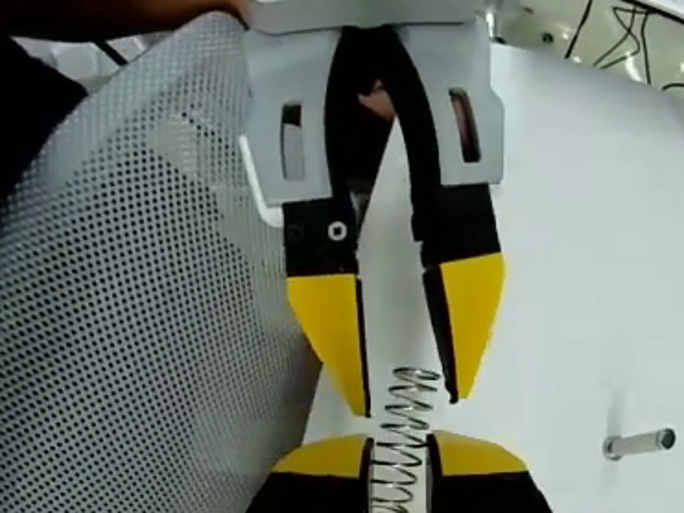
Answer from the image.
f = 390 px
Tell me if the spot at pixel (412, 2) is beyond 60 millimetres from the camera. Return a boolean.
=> True
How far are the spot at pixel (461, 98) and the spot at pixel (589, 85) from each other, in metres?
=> Around 0.36 metres.
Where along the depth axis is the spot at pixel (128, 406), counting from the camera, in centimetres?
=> 16 centimetres.
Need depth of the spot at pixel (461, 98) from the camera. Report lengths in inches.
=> Estimated at 5 inches.
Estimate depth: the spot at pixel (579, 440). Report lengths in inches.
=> About 7 inches from the camera.
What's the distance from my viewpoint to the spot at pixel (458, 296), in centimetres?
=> Its depth is about 12 centimetres.
